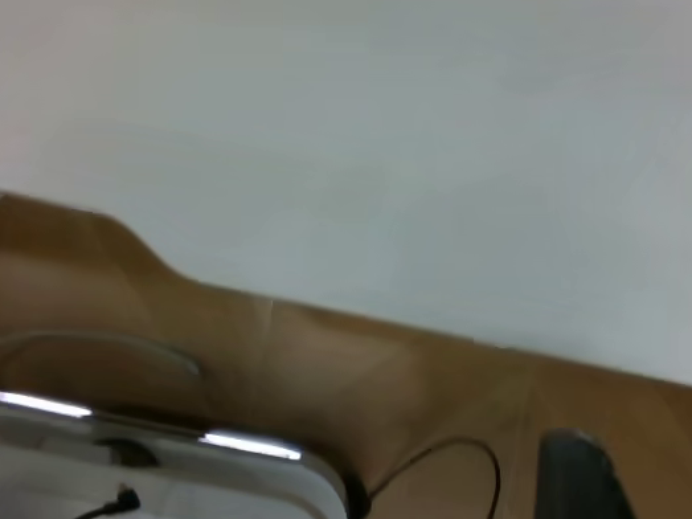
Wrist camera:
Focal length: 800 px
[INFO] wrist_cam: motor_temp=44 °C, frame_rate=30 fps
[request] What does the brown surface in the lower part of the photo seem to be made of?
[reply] It seems to be made of wood or a wood-look material.
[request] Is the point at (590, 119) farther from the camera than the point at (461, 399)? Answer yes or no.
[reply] no
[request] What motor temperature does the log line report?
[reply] The log line reports a motor temperature of 44 °C.
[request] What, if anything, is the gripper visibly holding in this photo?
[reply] Nothing visible
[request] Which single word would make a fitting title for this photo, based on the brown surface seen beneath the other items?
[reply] Floor
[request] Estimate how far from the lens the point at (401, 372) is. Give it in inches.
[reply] 45.5 in
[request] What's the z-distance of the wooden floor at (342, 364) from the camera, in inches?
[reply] 45.7 in
